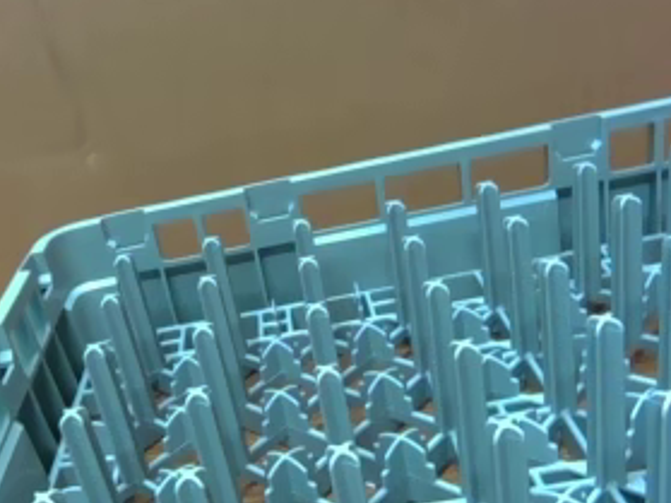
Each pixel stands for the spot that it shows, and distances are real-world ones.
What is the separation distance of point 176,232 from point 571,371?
257 millimetres

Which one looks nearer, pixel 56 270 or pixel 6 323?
pixel 6 323

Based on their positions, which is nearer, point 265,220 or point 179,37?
point 265,220

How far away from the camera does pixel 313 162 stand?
59.8 cm

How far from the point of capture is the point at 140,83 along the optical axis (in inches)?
22.23

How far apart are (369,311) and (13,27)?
325mm

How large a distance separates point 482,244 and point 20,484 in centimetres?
30.0

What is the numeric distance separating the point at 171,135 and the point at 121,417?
10.72 inches

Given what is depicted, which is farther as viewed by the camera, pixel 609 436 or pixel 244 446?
pixel 244 446

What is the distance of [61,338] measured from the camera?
45.3 centimetres

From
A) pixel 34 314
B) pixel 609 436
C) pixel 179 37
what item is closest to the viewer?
pixel 609 436

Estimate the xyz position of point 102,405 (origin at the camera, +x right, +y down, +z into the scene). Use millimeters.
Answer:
(-113, 75, 363)

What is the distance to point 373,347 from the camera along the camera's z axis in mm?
452

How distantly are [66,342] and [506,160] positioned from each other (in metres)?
0.32

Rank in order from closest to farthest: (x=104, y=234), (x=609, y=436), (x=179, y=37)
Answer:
1. (x=609, y=436)
2. (x=104, y=234)
3. (x=179, y=37)

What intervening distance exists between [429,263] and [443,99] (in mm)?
140

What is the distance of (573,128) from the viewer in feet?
1.63

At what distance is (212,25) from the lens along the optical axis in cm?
55.4

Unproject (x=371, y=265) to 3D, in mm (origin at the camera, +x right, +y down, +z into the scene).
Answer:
(20, 10, 498)

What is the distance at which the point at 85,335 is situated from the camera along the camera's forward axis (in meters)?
0.47

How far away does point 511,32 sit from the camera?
0.57 m

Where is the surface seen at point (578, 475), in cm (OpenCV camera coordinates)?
(10.6, 10.0, 36.3)

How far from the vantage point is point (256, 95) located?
0.57 m
